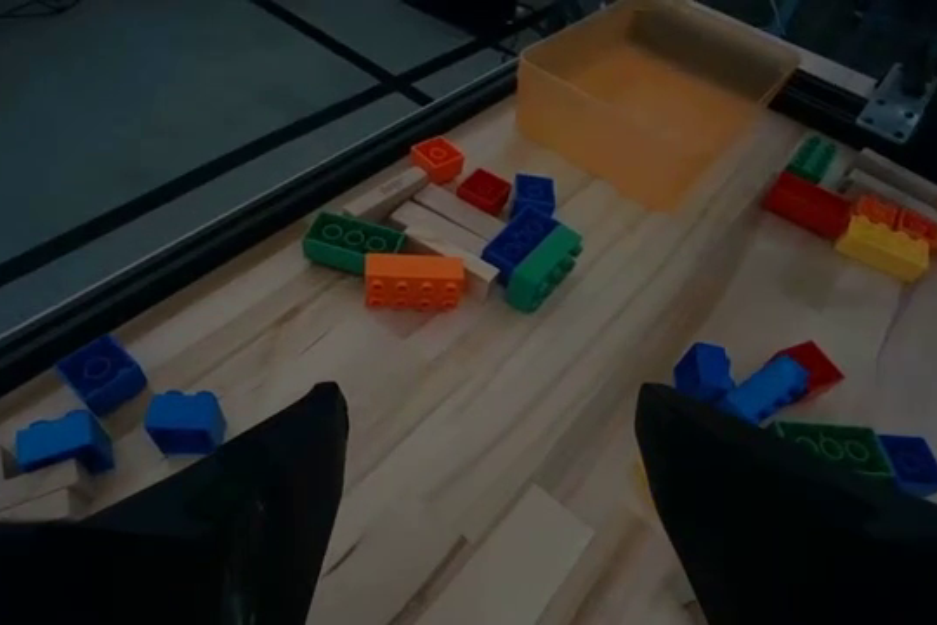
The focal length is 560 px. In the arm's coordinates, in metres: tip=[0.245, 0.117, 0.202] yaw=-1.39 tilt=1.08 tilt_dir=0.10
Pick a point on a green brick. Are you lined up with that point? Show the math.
Green brick: pixel (344, 236)
Spot straight below the gripper: below the picture
Gap right in the picture ≈ -0.062 m
Gap up in the picture ≈ 0.250 m
Picture right, in the arm's axes = (cos(yaw), sin(yaw)) = (cos(-1.39), sin(-1.39)) = (0.180, -0.984)
Picture up, in the arm's axes = (-sin(yaw), cos(yaw)) = (0.984, 0.180)
Move = gap right × picture right + gap up × picture up = -0.062 × (0.180, -0.984) + 0.250 × (0.984, 0.180) = (0.235, 0.106) m
Goal = tip + move = (0.245, 0.117) + (0.235, 0.106) = (0.480, 0.223) m
Length of the move = √(0.235² + 0.106²) = 0.258 m
Lined up (within 0.02 m)? 0.258 ≥ 0.02, so no
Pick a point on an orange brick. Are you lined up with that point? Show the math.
Orange brick: pixel (413, 280)
Spot straight below the gripper: below the picture
Gap right in the picture ≈ -0.011 m
Gap up in the picture ≈ 0.200 m
Picture right, in the arm's axes = (cos(yaw), sin(yaw)) = (cos(-1.39), sin(-1.39)) = (0.180, -0.984)
Picture up, in the arm's axes = (-sin(yaw), cos(yaw)) = (0.984, 0.180)
Move = gap right × picture right + gap up × picture up = -0.011 × (0.180, -0.984) + 0.200 × (0.984, 0.180) = (0.195, 0.047) m
Goal = tip + move = (0.245, 0.117) + (0.195, 0.047) = (0.440, 0.164) m
Length of the move = √(0.195² + 0.047²) = 0.201 m
Lined up (within 0.02 m)? 0.201 ≥ 0.02, so no
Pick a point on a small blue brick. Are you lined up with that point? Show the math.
Small blue brick: pixel (61, 440)
Spot straight below the gripper: below the picture
Gap right in the picture ≈ -0.177 m
Gap up in the picture ≈ 0.076 m
Picture right, in the arm's axes = (cos(yaw), sin(yaw)) = (cos(-1.39), sin(-1.39)) = (0.180, -0.984)
Picture up, in the arm's axes = (-sin(yaw), cos(yaw)) = (0.984, 0.180)
Move = gap right × picture right + gap up × picture up = -0.177 × (0.180, -0.984) + 0.076 × (0.984, 0.180) = (0.043, 0.188) m
Goal = tip + move = (0.245, 0.117) + (0.043, 0.188) = (0.288, 0.305) m
Length of the move = √(0.043² + 0.188²) = 0.193 m
Lined up (within 0.02 m)? 0.193 ≥ 0.02, so no
